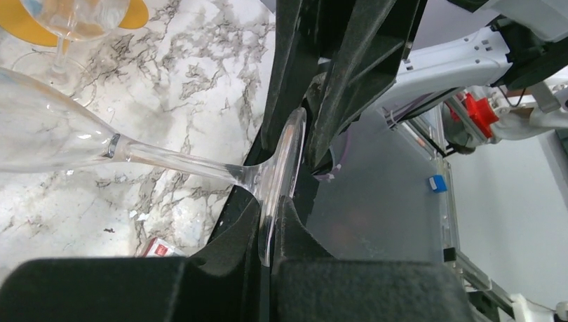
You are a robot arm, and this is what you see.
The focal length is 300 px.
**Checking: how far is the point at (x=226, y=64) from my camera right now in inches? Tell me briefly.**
Approximately 18.6 inches.

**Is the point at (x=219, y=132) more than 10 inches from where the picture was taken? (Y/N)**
Y

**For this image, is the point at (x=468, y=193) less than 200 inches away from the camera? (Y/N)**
Y

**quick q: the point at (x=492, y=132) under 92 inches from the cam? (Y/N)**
Y

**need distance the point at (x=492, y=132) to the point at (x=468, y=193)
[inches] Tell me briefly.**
Close to 45.9 inches.

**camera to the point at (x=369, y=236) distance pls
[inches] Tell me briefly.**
About 20.8 inches.

